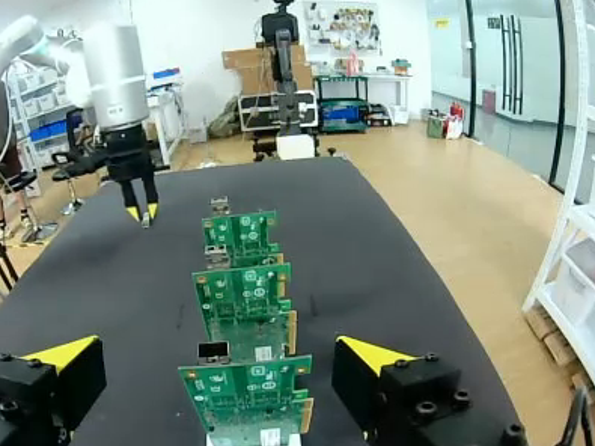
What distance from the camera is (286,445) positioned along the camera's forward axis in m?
0.195

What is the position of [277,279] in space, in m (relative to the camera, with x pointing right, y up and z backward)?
(-0.013, -0.038, -0.211)

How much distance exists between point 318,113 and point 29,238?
344.7 cm

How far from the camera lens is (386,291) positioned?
39.1 cm

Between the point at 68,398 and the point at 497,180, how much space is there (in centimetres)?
320.4

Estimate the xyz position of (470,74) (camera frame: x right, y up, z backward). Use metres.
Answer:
(2.416, 1.929, -3.464)

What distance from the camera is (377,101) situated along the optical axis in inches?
165.00

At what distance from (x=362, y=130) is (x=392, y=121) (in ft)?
1.983

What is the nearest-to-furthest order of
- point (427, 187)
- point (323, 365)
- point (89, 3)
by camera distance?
point (323, 365), point (427, 187), point (89, 3)

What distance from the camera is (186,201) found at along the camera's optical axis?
0.648 m

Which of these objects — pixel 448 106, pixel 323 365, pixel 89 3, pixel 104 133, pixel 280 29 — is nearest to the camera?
pixel 323 365

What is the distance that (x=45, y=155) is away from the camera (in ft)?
11.821

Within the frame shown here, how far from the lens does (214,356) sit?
5.46 inches

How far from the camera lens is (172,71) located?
3206mm

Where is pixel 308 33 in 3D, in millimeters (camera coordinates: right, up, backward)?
(250, 2435, -3617)

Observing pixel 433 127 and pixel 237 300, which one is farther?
pixel 433 127

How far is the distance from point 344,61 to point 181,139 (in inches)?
94.17

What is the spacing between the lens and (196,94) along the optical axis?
3725 mm

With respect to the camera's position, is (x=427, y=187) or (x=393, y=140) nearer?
(x=427, y=187)

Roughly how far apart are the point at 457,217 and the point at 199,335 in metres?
2.079

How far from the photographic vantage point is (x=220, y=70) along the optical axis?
11.929 ft

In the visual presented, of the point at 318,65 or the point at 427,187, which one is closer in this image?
the point at 427,187

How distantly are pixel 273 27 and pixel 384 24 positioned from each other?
260.0 centimetres
